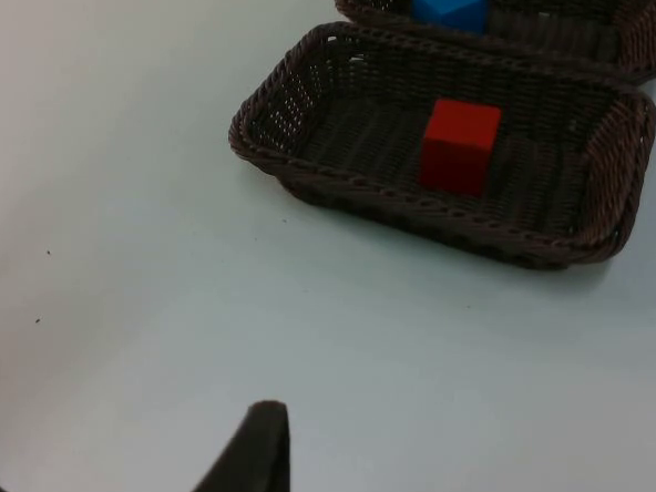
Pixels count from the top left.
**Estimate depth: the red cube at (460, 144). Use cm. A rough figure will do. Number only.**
49

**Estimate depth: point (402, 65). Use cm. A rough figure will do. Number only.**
59

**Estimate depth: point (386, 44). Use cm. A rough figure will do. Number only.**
58

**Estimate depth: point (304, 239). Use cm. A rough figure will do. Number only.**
52

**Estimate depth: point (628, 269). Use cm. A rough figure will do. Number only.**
49

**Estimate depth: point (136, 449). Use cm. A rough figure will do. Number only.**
41

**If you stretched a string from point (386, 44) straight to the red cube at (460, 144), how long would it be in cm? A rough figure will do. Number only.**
14

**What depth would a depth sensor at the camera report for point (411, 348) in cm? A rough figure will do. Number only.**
45

